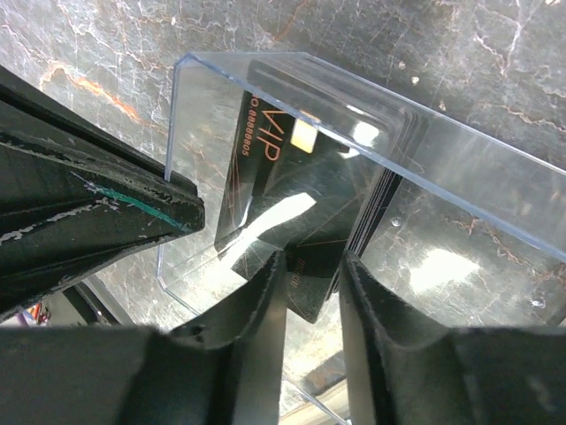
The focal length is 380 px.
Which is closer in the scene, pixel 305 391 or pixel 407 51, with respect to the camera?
pixel 407 51

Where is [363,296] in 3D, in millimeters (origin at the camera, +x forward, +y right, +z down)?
(96, 21, 21)

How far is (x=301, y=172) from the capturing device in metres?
0.130

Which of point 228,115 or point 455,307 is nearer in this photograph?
point 455,307

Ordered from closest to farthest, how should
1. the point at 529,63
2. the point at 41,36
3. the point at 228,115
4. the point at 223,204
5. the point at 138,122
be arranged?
the point at 529,63
the point at 223,204
the point at 228,115
the point at 138,122
the point at 41,36

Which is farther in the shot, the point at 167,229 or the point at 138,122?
the point at 138,122

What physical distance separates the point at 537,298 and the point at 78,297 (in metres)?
0.362

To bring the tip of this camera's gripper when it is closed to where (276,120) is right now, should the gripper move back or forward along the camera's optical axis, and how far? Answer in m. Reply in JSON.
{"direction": "back", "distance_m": 0.023}

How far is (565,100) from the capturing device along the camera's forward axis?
11.0 centimetres

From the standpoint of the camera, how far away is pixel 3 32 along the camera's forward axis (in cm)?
27.7

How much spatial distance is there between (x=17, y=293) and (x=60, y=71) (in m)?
0.193

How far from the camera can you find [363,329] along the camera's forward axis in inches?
3.09

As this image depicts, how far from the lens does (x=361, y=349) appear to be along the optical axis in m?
0.080

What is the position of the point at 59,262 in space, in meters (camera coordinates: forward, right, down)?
(0.123, -0.068, 0.015)

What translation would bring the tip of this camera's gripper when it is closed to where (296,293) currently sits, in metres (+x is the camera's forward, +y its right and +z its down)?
(0.005, -0.007, 0.015)

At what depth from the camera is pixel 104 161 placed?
0.112 metres

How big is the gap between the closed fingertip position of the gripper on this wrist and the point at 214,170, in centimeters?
8.8

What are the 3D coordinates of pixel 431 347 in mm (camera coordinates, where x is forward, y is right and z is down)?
(40, 16, 14)

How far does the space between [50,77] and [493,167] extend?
0.274 metres

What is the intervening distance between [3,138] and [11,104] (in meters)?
0.022

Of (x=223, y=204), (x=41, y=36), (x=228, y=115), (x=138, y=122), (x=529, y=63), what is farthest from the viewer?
(x=41, y=36)

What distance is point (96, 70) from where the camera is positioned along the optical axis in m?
0.236

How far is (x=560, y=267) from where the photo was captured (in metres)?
0.127

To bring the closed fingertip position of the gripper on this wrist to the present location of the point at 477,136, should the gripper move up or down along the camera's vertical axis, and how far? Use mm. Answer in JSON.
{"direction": "up", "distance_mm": 44}

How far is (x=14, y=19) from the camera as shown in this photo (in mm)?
263

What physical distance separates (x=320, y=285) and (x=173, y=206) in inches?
2.40

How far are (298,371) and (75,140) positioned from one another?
7.12 inches
